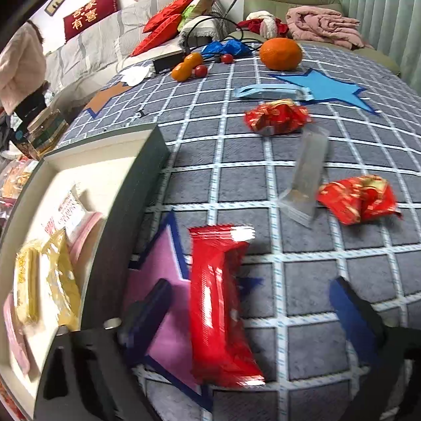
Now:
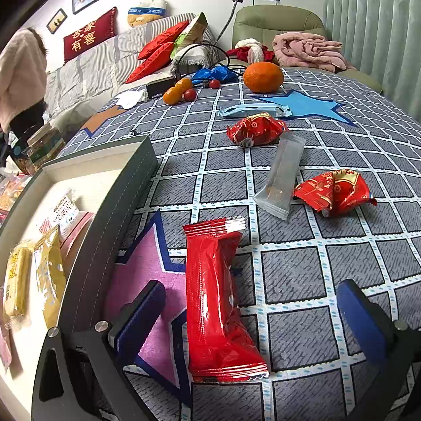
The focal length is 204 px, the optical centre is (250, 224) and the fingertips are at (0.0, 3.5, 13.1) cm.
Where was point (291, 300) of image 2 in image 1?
[310, 313]
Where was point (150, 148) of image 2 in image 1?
[160, 138]
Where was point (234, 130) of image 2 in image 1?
[252, 116]
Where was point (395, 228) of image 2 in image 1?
[414, 238]
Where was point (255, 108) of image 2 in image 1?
[274, 89]
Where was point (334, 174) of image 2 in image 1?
[362, 181]
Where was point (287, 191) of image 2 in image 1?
[311, 195]
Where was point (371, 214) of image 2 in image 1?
[392, 223]
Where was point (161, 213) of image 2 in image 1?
[175, 213]
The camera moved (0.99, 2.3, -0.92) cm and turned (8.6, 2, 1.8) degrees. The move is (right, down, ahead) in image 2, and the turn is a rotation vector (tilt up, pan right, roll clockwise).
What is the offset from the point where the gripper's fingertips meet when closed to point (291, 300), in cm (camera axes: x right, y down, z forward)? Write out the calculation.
In image 1: (310, 313)
Lens distortion: too large to triangulate
Estimated depth ≈ 10.6 cm
Right of the camera ≈ 2.3 cm
Down from the camera ≈ 4.2 cm
Offset = (right, down, depth) - fingertips = (2.3, 4.2, 10.6) - (0.0, 3.5, 13.1) = (2.3, 0.7, -2.5) cm
If I closed now, would that point be between the fingertips? maybe
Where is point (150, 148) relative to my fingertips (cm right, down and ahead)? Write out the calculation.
In image 1: (160, 138)
Lens distortion: large, but it mostly cancels out here
Without the rotation = (160, 138) rotated by (-8.6, -2, -1.8) degrees = (154, 174)
Shift in y = 174 - 148 = 26 px
Pixels from centre = 174 - 224 = -50 px
Depth = (focal length × move down - pixels from centre × move ahead) / shift = (204 × 2.3 - (-50) × (-0.92)) / 26 = (469.2 - 46) / 26 = 423.2 / 26 = 16.3 cm
Right of the camera ≈ -9.3 cm
Down from the camera ≈ -7.1 cm
Offset = (right, down, depth) - fingertips = (-9.3, -7.1, 16.3) - (0.0, 3.5, 13.1) = (-9.3, -10.6, 3.2) cm
If I closed now, would that point be between the fingertips? no
